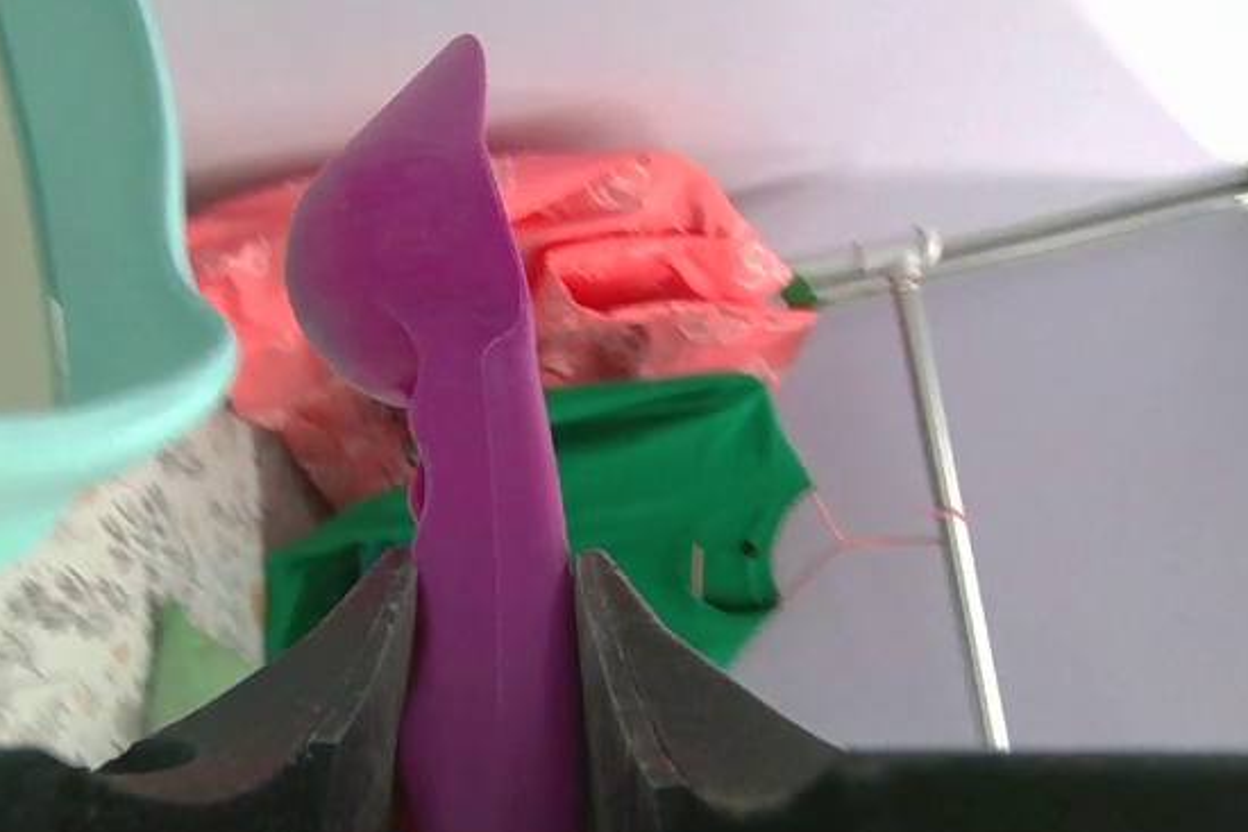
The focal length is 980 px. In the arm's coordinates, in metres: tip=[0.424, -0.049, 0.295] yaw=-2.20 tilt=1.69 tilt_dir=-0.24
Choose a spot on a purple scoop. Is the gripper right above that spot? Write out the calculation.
Purple scoop: at (405, 261)
Where the gripper would land: left of the picture
Error right in the picture ≈ -0.035 m, ignoring height (the point only appears right of the landing spot because of the viewpoint)
Error up in the picture ≈ 0.052 m
Picture right, in the arm's axes = (cos(yaw), sin(yaw)) = (cos(-2.20), sin(-2.20)) = (-0.589, -0.808)
Picture up, in the arm's axes = (-sin(yaw), cos(yaw)) = (0.808, -0.589)
Move = error right × picture right + error up × picture up = -0.035 × (-0.589, -0.808) + 0.052 × (0.808, -0.589) = (0.063, -0.002) m
New position = tip + move = (0.424, -0.049) + (0.063, -0.002) = (0.487, -0.051) m
Distance to move = √(0.063² + (-0.002)²) = 0.063 m
Lined up (within 0.02 m)? 0.063 ≥ 0.02, so no
